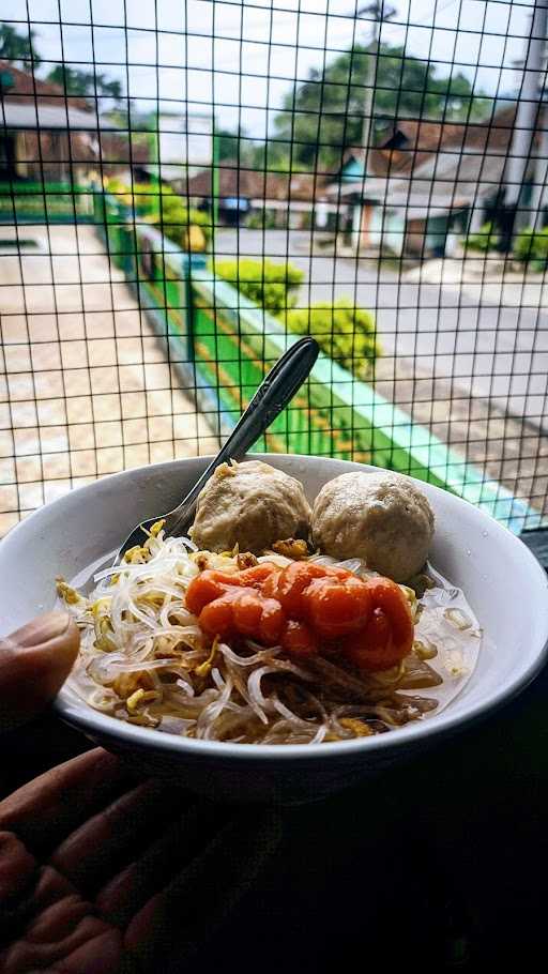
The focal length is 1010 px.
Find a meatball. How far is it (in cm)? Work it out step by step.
Pixel: (249, 508)
Edges: (195, 518), (306, 500)
Size in the image = sqrt((306 - 195)**2 + (518 - 500)**2) = 112 px
Actual size ~ 4.6 cm
Distance from the camera = focal length * actual size / size in the image = 1010 * 4.6 / 112 = 41.5 cm
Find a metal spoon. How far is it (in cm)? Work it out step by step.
Pixel: (241, 435)
Edges: (115, 565), (316, 343)
Size in the image = sqrt((316 - 115)**2 + (565 - 343)**2) = 299 px
Actual size ~ 13.2 cm
Distance from the camera = focal length * actual size / size in the image = 1010 * 13.2 / 299 = 44.6 cm
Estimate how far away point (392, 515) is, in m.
0.394
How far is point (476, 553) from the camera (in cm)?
39.8
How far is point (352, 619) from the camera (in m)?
0.344
